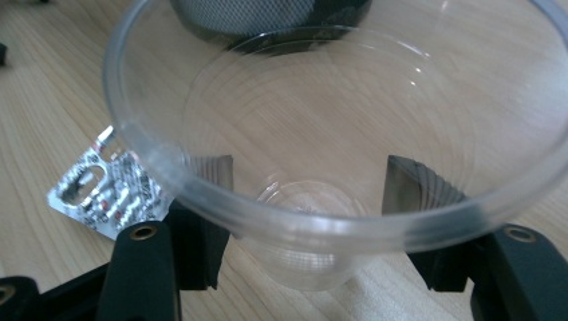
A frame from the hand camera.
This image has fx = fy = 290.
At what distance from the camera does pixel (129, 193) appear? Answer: 154 mm
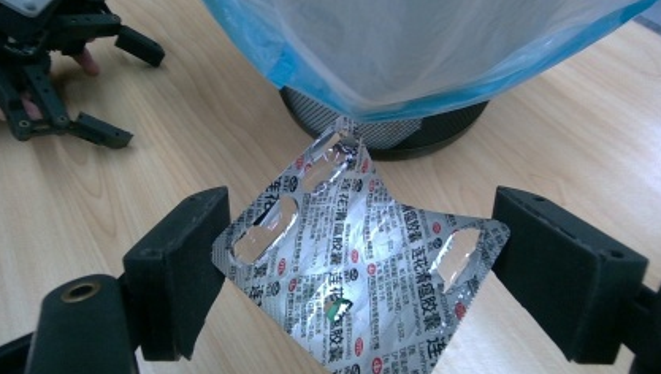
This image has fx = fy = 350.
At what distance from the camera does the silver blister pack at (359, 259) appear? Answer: 89 mm
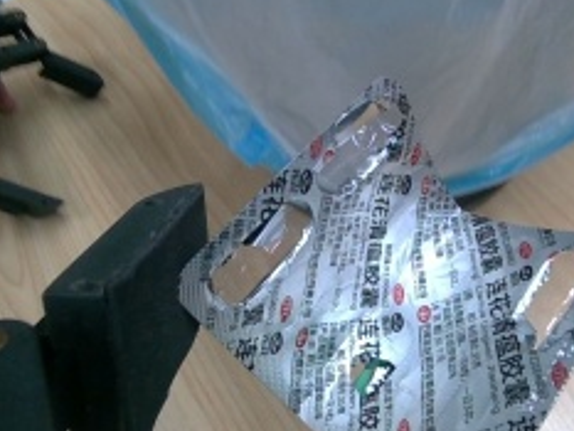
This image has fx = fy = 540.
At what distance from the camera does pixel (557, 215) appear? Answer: 309 mm
